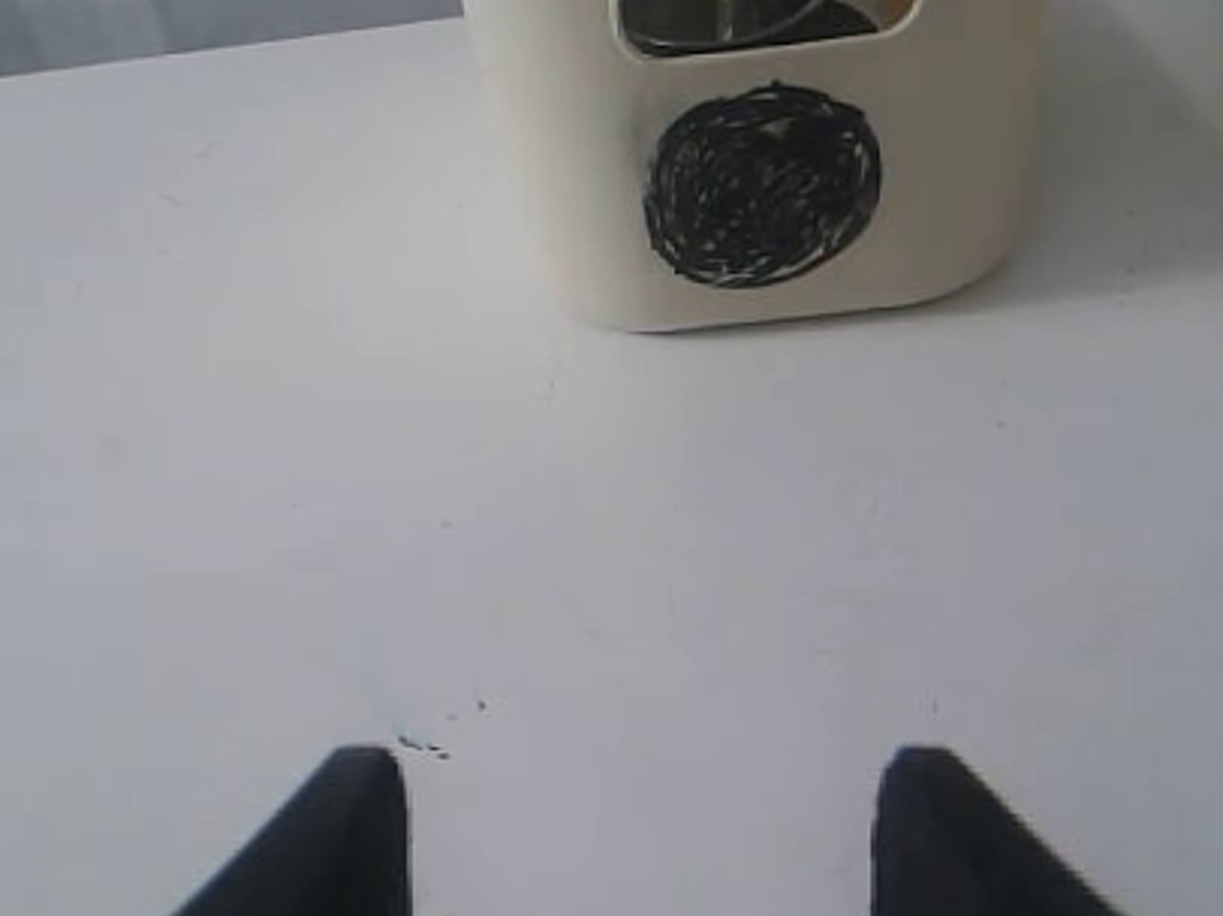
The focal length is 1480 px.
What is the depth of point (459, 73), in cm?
64.5
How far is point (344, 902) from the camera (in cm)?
11.4
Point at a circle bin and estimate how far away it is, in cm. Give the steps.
Position in the image: (790, 176)
Opposite edges: (480, 66), (1037, 66)
Size in the image = 1037 - 480 = 557 px
True size ~ 15.3 cm
Distance from the camera = focal length * true size / size in the image = 1480 * 15.3 / 557 = 40.7 cm
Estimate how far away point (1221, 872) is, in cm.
28.3
